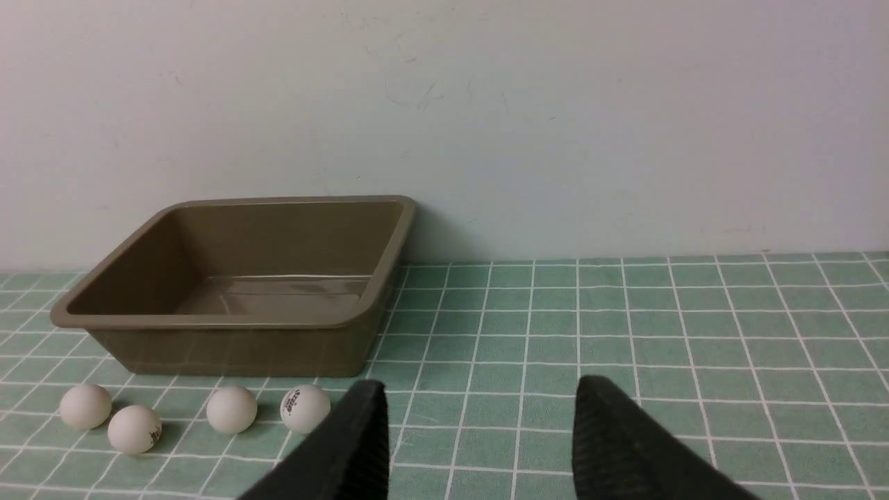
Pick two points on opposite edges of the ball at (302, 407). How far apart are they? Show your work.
Real size ≈ 4.0 cm
Edges: (286, 425), (321, 389)
Size in the image = sqrt((321 - 286)^2 + (425 - 389)^2) = 50 px
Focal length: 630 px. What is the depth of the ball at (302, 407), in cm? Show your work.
Depth = focal length * real size / size in the image = 630 * 4.0 / 50 = 50.4 cm
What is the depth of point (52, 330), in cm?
73.9
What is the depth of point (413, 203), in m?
0.68
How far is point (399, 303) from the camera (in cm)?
68.5
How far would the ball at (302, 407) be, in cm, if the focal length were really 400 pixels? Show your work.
Depth = focal length * real size / size in the image = 400 * 4.0 / 50 = 32.0 cm
